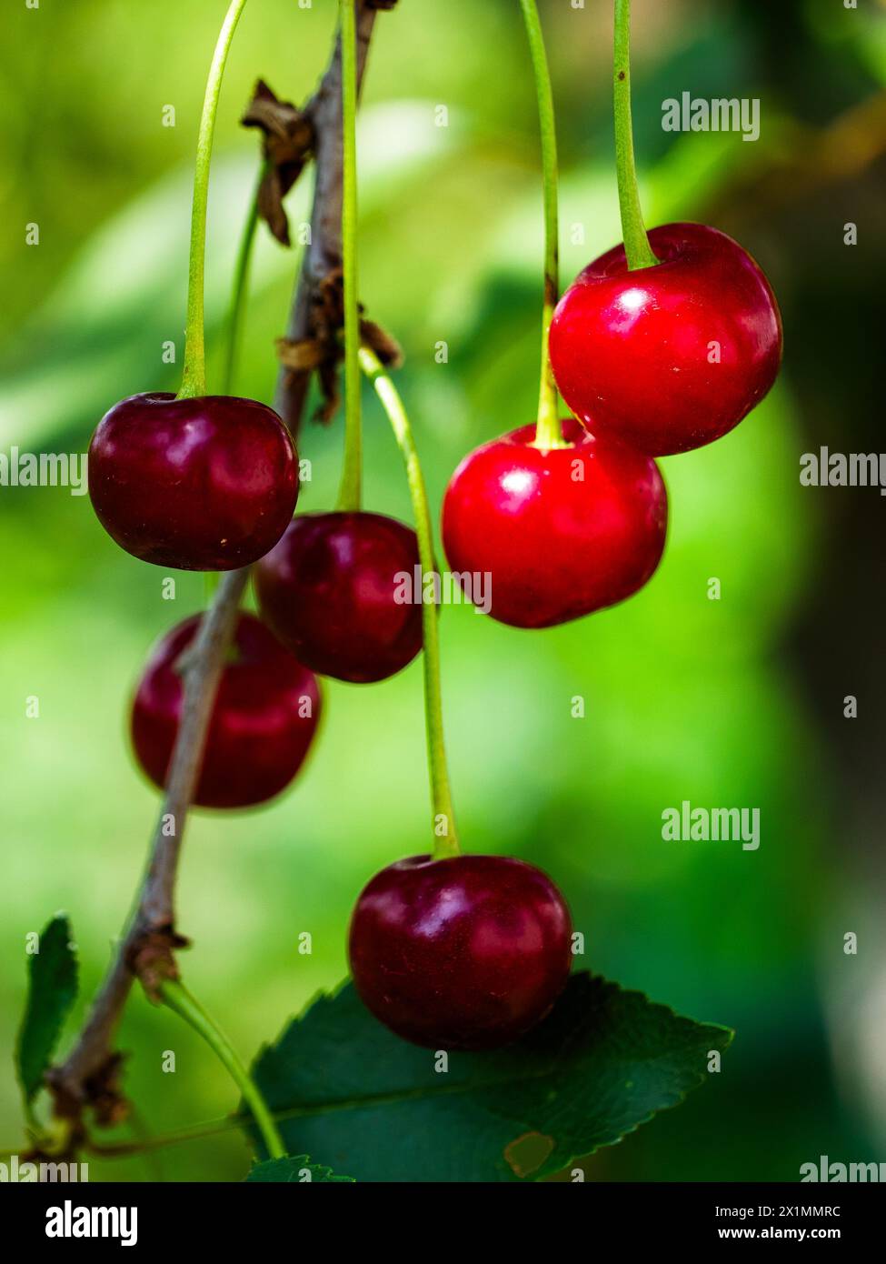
What is the longest measurement of the cherry stem located at (x=427, y=612)? 4.8 cm
Could you tell me the width of the bright red cherry located at (x=669, y=340)? 2.0 cm
ok so the bright red cherry located at (x=669, y=340) and the green leaf located at (x=482, y=1091), which one is further away from the camera in this shot The green leaf
